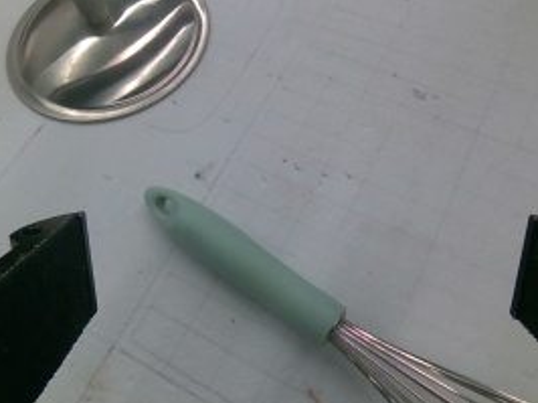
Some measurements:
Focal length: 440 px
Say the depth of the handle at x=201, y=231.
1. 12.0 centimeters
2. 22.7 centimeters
2
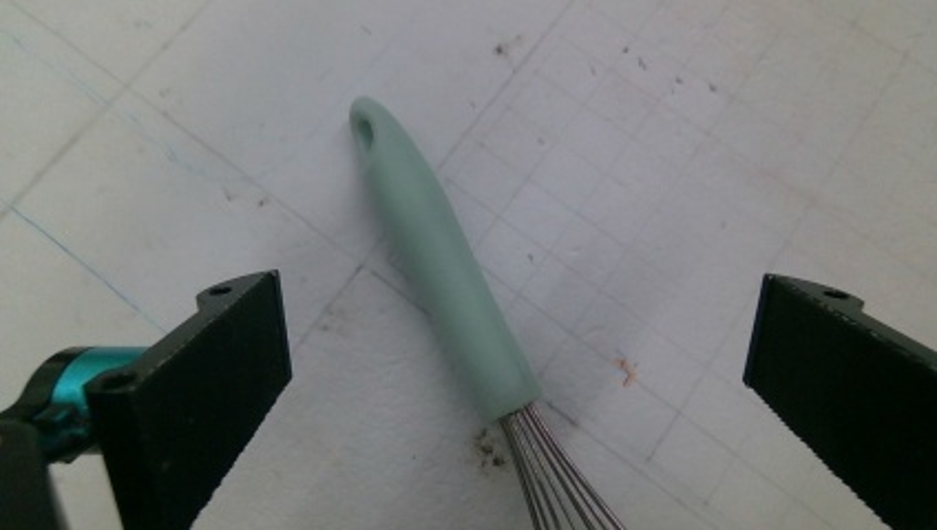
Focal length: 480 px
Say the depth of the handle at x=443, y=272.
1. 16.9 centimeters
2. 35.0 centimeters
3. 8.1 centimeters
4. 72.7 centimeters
1
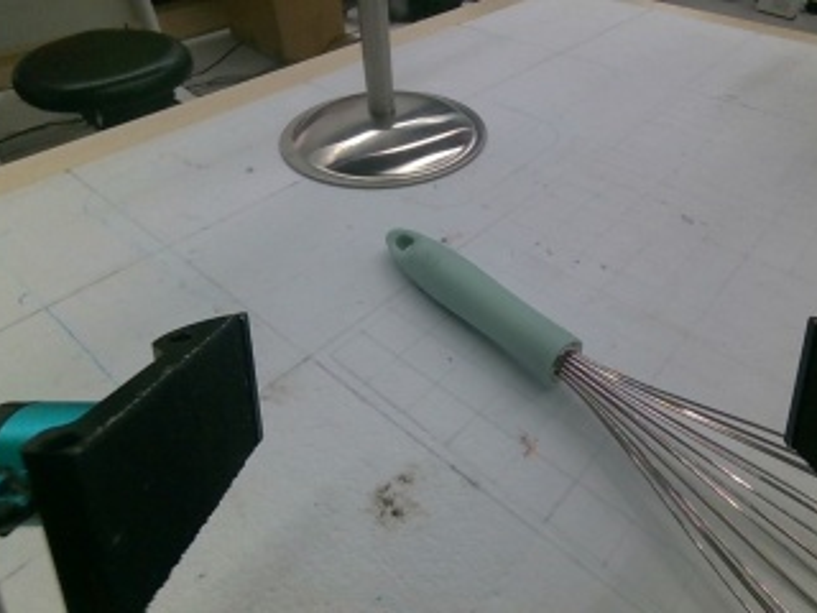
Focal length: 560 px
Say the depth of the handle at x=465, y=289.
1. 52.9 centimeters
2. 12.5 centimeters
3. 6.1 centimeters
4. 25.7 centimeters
4
